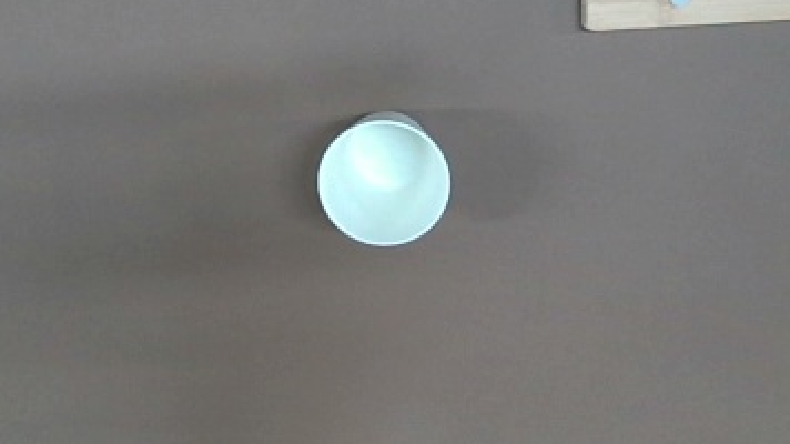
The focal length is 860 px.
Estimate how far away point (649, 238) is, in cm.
58.6
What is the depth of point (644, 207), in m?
0.581
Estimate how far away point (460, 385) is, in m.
0.623
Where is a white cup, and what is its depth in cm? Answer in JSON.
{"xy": [385, 176], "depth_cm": 56.6}
